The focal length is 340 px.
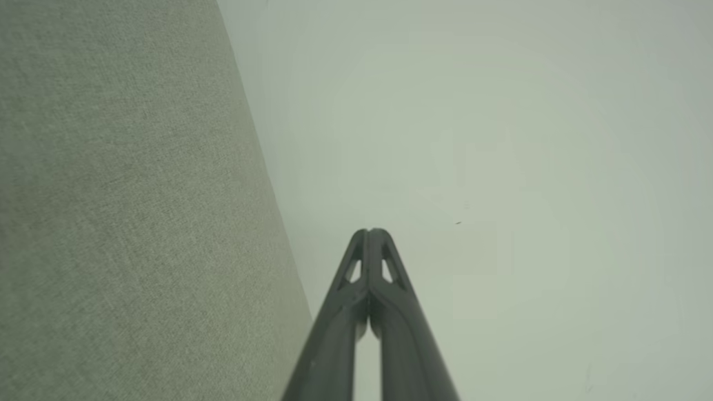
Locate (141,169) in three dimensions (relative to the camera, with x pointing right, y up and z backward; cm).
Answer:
(-10.2, 1.5, -15.9)

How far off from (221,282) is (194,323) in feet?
0.107

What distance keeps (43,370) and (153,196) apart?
0.267 feet

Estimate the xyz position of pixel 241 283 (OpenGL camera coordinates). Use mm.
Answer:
(-79, -57, -230)

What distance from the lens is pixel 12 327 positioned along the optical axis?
10.4cm

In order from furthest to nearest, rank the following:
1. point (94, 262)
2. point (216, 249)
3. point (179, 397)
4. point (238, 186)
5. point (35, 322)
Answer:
point (238, 186) → point (216, 249) → point (179, 397) → point (94, 262) → point (35, 322)

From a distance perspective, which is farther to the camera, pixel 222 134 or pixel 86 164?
pixel 222 134

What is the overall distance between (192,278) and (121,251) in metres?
0.046

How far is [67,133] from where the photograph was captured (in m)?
0.128

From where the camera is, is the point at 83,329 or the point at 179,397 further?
the point at 179,397

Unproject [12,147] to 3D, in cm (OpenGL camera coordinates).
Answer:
(-11.6, 1.8, -11.0)

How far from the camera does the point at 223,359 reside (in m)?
0.200

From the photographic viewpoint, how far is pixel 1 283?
10.3 centimetres

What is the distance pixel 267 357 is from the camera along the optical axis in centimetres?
25.1

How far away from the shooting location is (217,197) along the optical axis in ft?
0.704

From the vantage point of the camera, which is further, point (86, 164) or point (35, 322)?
point (86, 164)

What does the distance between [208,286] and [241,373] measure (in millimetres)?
65

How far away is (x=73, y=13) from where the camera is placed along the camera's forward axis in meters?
0.137

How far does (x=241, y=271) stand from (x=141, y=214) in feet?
0.294

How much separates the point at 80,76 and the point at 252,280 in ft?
0.516

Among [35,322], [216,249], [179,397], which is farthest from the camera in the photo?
[216,249]

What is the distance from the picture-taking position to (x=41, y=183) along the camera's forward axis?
11.8cm

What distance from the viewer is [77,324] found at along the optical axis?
123mm
